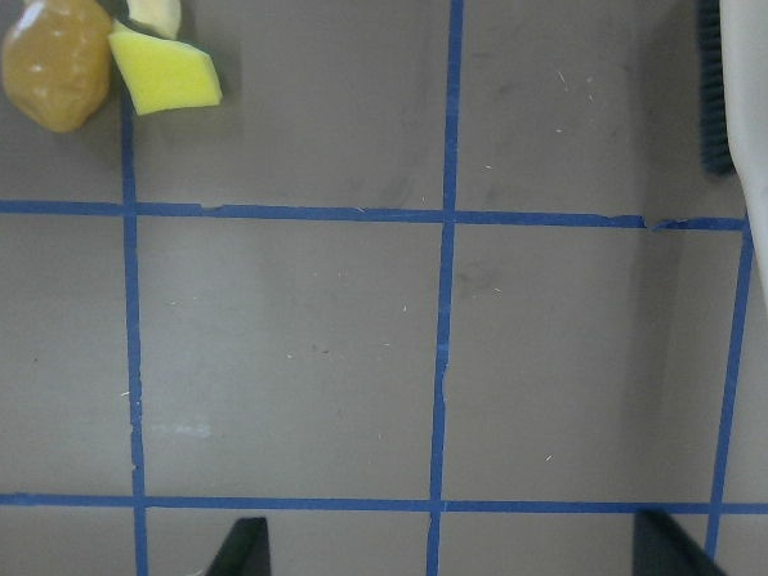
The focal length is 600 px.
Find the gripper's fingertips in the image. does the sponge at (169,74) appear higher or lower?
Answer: Higher.
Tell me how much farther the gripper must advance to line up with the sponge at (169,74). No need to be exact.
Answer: Approximately 11 inches.
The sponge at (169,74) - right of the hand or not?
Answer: No.
